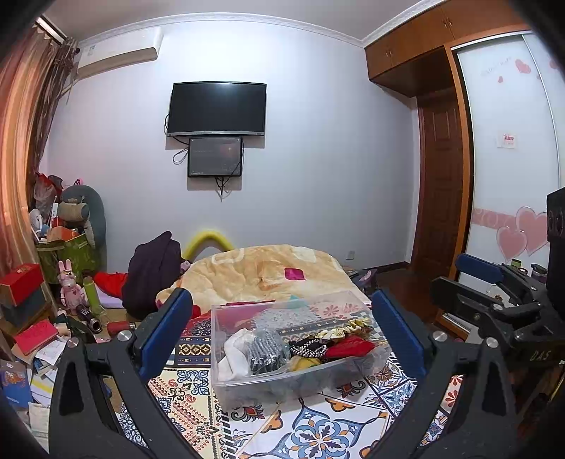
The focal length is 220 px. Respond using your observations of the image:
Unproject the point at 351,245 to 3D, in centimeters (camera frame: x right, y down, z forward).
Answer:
(65.9, 16.9, 201.4)

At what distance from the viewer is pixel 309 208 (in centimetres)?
180.3

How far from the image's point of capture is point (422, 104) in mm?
1786

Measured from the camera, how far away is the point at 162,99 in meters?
1.270

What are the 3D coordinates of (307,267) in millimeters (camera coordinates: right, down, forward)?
(106, 172, 945)

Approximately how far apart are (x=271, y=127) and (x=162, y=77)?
40.17 inches

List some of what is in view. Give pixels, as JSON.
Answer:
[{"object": "patterned bedspread", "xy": [311, 431]}]

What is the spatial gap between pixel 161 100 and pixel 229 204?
102.7cm

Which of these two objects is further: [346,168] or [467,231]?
[346,168]

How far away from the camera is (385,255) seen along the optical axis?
2190 millimetres

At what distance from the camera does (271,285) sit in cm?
79.5

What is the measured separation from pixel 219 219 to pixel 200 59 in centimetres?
135.5

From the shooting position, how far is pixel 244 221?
167.3cm

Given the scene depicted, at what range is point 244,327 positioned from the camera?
356 millimetres

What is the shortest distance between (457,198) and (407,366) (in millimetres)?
2188

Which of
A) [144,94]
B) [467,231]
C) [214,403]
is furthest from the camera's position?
[144,94]

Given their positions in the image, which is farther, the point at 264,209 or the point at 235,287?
the point at 264,209

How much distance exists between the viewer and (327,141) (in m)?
1.727
